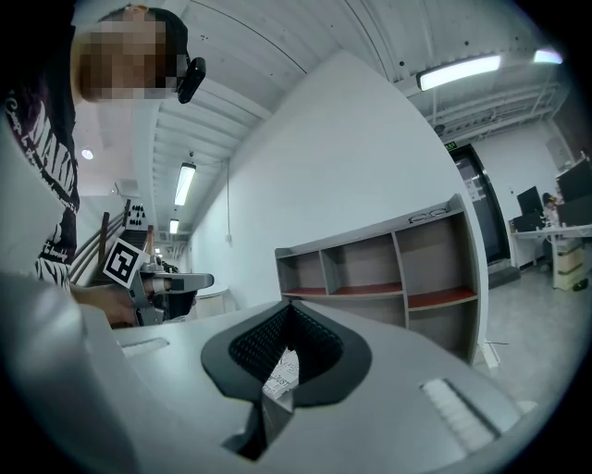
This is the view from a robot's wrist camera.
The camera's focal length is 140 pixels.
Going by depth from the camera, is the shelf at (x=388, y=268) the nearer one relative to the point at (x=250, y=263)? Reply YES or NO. YES
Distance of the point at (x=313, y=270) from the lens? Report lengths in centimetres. 78.4
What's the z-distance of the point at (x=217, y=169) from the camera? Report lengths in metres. 2.108
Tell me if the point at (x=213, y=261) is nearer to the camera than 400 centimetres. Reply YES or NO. YES
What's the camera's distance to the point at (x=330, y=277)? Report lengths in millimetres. 618
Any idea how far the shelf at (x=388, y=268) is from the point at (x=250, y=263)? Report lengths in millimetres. 1109
